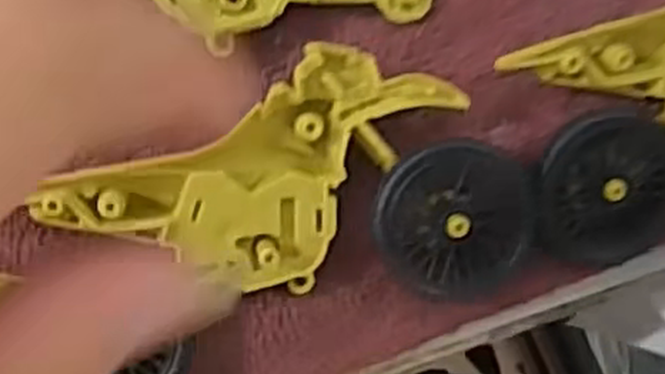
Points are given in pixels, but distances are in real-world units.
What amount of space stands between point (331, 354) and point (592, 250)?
0.229 ft

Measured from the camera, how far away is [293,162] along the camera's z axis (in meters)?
0.21

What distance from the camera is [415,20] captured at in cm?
21.4

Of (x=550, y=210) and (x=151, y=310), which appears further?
(x=550, y=210)

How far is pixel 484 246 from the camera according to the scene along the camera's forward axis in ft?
0.69

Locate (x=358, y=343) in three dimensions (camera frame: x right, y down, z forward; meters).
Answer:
(0.006, 0.038, 0.218)

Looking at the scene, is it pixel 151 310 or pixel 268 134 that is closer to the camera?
pixel 151 310

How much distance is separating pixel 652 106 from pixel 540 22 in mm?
34

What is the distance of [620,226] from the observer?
22.2 cm

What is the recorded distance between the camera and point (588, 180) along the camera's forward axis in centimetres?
21.9

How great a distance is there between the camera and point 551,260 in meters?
0.22

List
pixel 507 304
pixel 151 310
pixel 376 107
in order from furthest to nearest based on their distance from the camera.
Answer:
pixel 507 304 → pixel 376 107 → pixel 151 310

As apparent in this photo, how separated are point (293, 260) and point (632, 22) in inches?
3.81

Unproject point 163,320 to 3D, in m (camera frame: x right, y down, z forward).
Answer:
(-0.020, 0.016, 0.103)

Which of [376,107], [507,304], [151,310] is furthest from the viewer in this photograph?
[507,304]

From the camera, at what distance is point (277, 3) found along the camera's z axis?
202 millimetres

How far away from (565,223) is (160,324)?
13.9 cm

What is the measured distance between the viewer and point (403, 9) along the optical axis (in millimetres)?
212

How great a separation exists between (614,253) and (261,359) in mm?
92

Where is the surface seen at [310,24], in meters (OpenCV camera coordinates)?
(-0.005, -0.038, 0.211)

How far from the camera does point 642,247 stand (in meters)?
0.23
